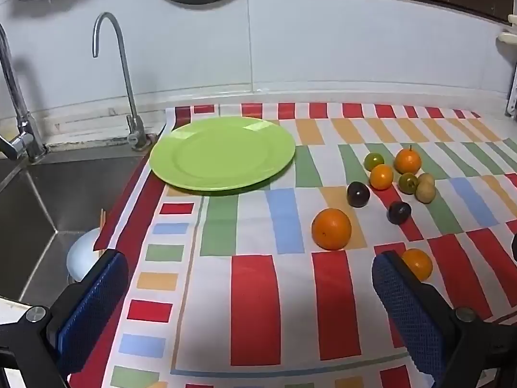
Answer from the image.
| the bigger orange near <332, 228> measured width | 0.04 meters |
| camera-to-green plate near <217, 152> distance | 0.46 meters |
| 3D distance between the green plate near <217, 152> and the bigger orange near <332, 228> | 0.25 meters |
